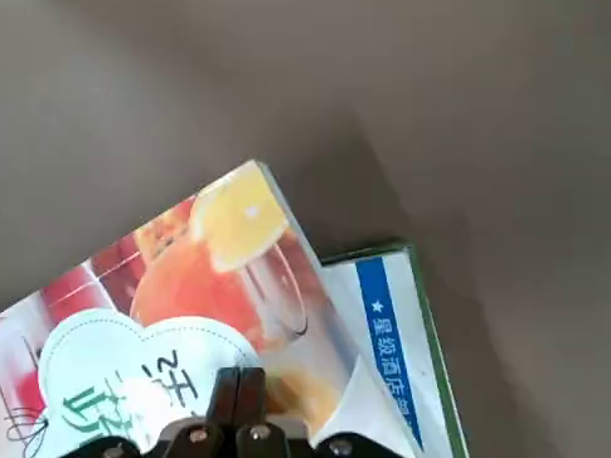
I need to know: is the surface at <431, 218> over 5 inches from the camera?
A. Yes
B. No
A
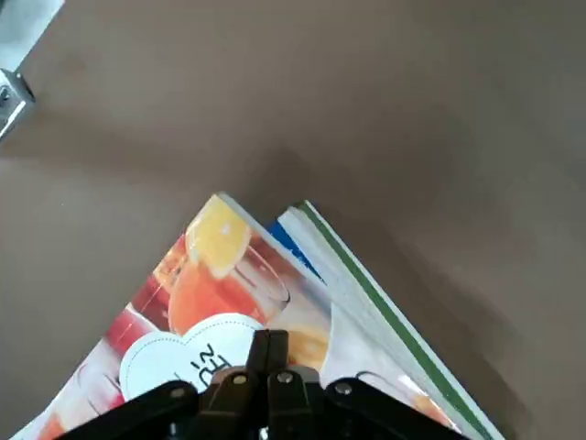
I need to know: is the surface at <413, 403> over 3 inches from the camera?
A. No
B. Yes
B
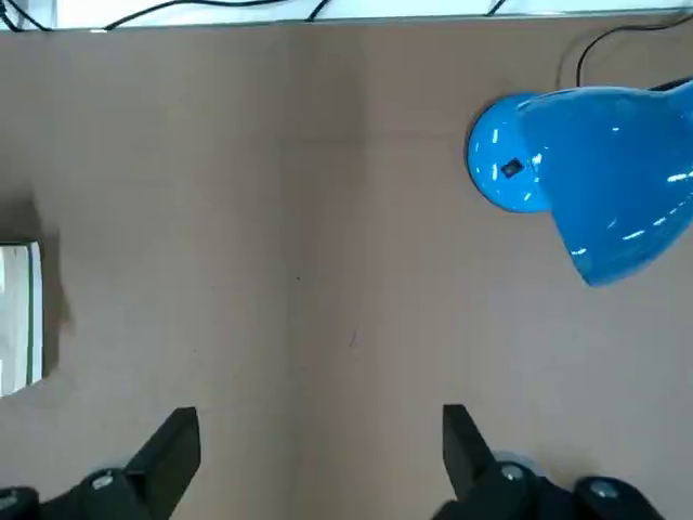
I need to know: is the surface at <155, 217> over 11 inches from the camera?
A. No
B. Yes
B
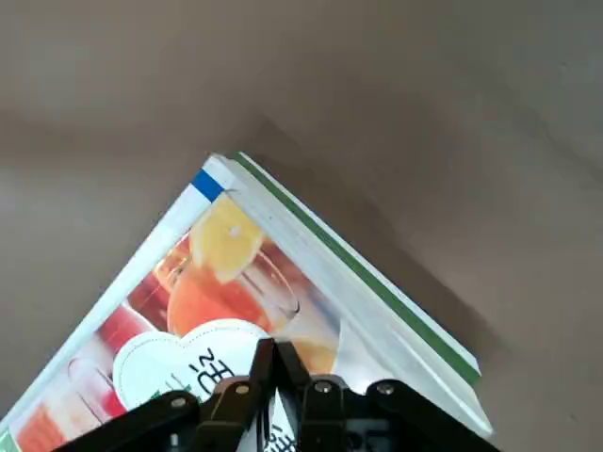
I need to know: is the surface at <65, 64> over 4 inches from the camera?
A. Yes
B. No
A
